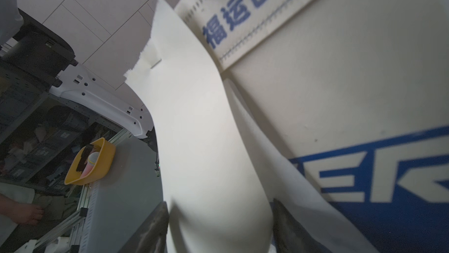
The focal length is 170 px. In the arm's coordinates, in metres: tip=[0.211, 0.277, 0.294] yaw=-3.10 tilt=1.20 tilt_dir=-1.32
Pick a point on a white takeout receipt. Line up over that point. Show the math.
White takeout receipt: at (194, 124)
Where the gripper would land: (219, 208)
Error right in the picture: about 0.006 m (measured in the arm's xy plane; from this camera angle, the point appears left of the landing spot)
Error up in the picture: about 0.029 m
Picture right, in the arm's axes = (cos(yaw), sin(yaw)) = (cos(-3.10), sin(-3.10)) = (-0.999, -0.042)
Picture up, in the arm's axes = (-sin(yaw), cos(yaw)) = (0.042, -0.999)
Move = error right * picture right + error up * picture up = 0.006 * (-0.999, -0.042) + 0.029 * (0.042, -0.999) = (-0.005, -0.029) m
Goal = tip + move = (0.211, 0.277) + (-0.005, -0.029) = (0.206, 0.248) m
Distance to move = sqrt((-0.005)^2 + (-0.029)^2) = 0.029 m
Lined up already (within 0.02 m)? 0.029 >= 0.02, so no
